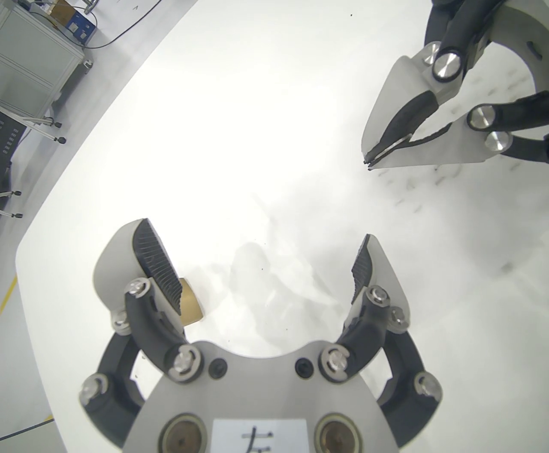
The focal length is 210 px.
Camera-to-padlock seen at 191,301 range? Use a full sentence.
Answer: Relative to the camera, the padlock seen at 191,301 sits at a depth of 191 millimeters.
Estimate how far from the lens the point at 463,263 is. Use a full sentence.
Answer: In camera coordinates, the point at 463,263 has a depth of 129 millimeters.
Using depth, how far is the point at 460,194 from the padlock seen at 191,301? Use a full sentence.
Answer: The point at 460,194 and the padlock seen at 191,301 sit about 231 millimeters from each other.
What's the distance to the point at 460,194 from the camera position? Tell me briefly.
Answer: The point at 460,194 is at a depth of 134 millimeters.
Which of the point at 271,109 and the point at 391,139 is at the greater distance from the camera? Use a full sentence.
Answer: Of the point at 271,109 and the point at 391,139, the one farther from the camera is the point at 271,109.
